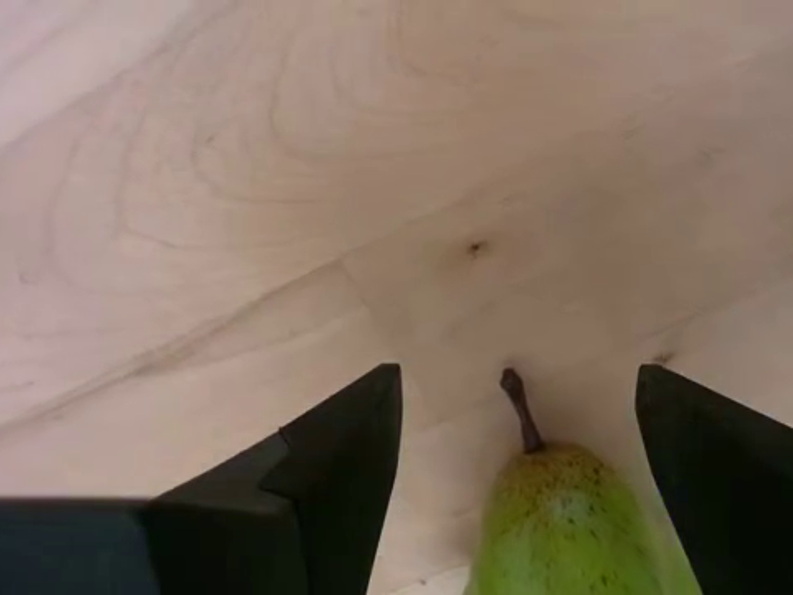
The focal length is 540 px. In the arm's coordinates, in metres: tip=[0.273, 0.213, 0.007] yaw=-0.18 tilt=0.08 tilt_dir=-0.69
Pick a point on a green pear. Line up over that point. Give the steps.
Green pear: pixel (562, 521)
Where the gripper would land: (512, 374)
Gap right in the image ≈ 0.008 m
Gap up in the image ≈ -0.021 m
Image right, in the arm's axes = (cos(yaw), sin(yaw)) = (cos(-0.18), sin(-0.18)) = (0.984, -0.179)
Image up, in the arm's axes = (-sin(yaw), cos(yaw)) = (0.179, 0.984)
Move = gap right × image right + gap up × image up = 0.008 × (0.984, -0.179) + (-0.021) × (0.179, 0.984) = (0.004, -0.022) m
New position = tip + move = (0.273, 0.213) + (0.004, -0.022) = (0.277, 0.191) m
Length of the move = √(0.004² + (-0.022)²) = 0.022 m
Lined up before moving (within 0.02 m)? 0.022 ≥ 0.02, so no
